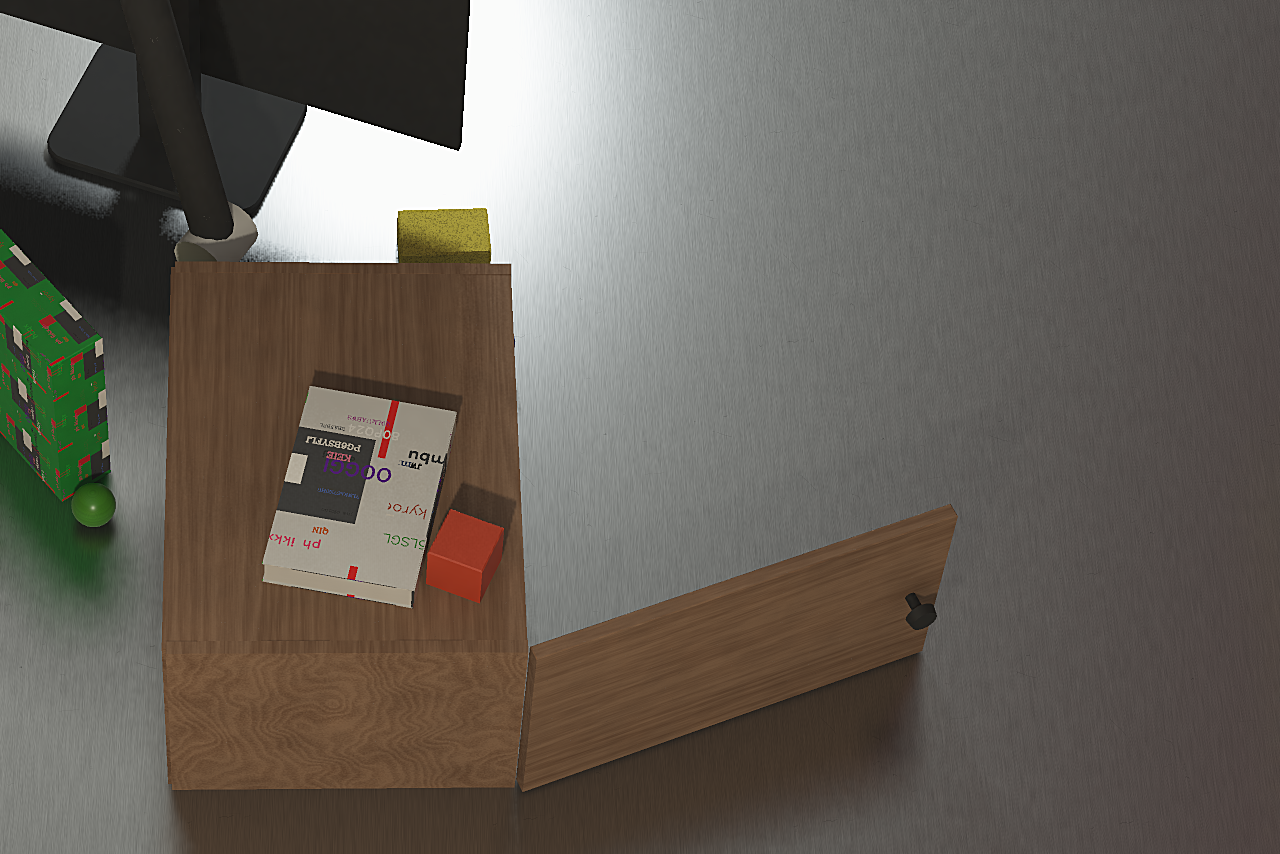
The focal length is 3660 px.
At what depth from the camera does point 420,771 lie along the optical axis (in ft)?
10.328

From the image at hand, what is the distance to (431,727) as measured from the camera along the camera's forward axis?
309.0 centimetres

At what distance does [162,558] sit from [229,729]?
0.875 feet

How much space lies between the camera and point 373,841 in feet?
10.289

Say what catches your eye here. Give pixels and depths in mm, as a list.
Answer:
- monitor [259, 81]: 3480 mm
- book [360, 497]: 3046 mm

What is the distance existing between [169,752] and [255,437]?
0.911ft

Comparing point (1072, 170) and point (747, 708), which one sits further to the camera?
point (1072, 170)

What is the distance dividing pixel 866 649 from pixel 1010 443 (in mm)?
306

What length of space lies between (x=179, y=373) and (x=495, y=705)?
1.305 feet

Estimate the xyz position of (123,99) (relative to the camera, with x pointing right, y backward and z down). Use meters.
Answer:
(-0.506, -3.586, -0.321)

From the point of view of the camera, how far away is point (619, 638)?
303.1 centimetres

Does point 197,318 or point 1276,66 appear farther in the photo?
point 1276,66

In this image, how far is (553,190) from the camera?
11.729ft

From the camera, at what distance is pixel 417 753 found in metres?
3.123

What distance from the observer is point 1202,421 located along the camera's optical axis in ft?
11.393

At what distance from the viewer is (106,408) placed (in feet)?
10.686

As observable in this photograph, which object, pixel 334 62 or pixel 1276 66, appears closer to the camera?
pixel 334 62

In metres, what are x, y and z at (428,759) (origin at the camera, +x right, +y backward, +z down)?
(-0.181, -3.132, 0.284)
